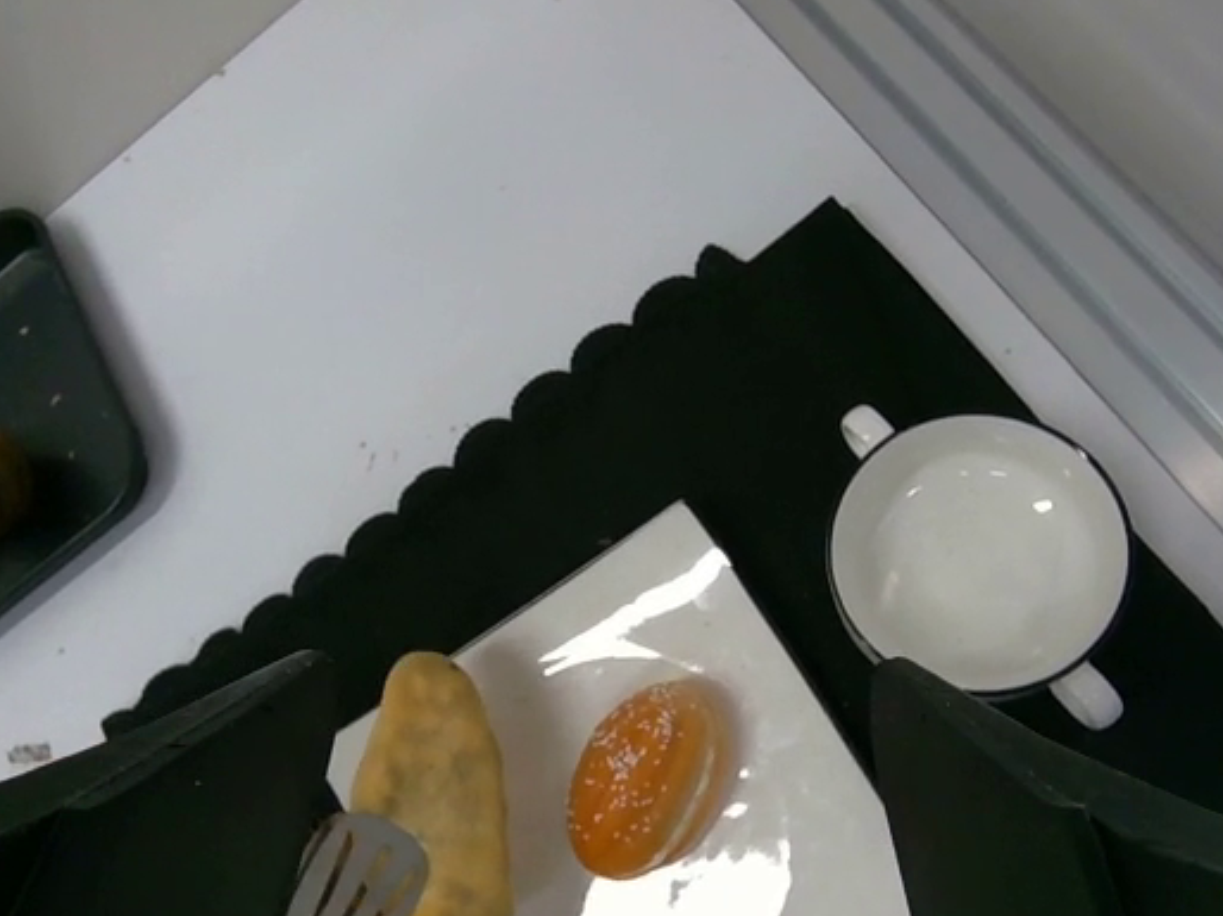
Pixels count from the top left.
The true width of the bread at <653, 779> is 7 centimetres.
In this image, the depth of the bread at <653, 779> is roughly 36 centimetres.
The real-world distance between the bread at <653, 779> and the black scalloped placemat at <705, 400> is approximately 18 centimetres.
